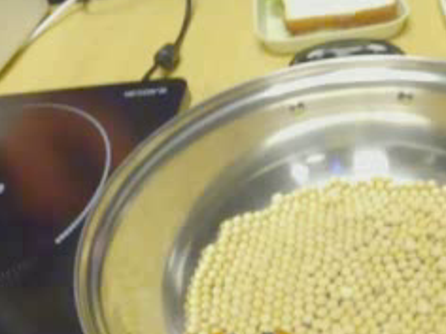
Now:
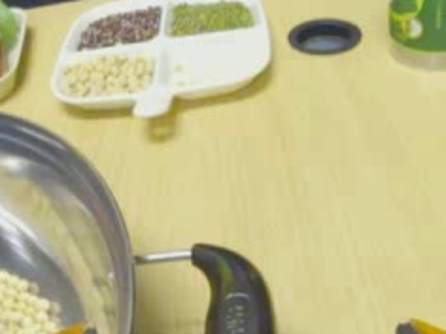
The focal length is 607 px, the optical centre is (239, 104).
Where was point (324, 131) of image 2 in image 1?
out of view
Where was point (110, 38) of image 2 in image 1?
out of view
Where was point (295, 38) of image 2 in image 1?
out of view
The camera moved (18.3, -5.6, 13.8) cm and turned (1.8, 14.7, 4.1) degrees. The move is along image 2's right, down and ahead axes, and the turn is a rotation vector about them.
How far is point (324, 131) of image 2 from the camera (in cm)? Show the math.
In image 1: out of view, so can't triangulate
Depth ≈ 36.4 cm
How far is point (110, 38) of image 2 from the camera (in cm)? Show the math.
In image 1: out of view, so can't triangulate
Depth ≈ 48.0 cm
